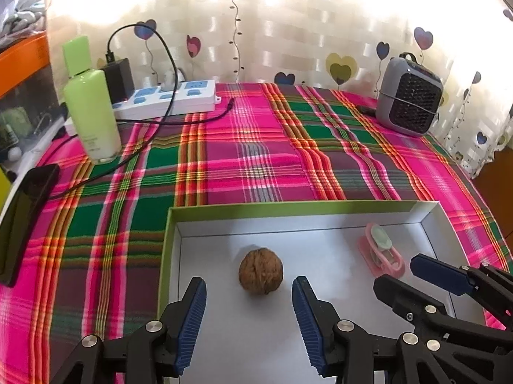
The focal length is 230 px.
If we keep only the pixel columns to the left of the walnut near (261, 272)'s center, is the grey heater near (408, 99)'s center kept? no
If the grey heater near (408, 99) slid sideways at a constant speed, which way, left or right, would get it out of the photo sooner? right
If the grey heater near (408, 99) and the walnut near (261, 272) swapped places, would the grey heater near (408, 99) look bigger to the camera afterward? yes
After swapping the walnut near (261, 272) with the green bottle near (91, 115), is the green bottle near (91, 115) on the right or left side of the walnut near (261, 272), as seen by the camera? right
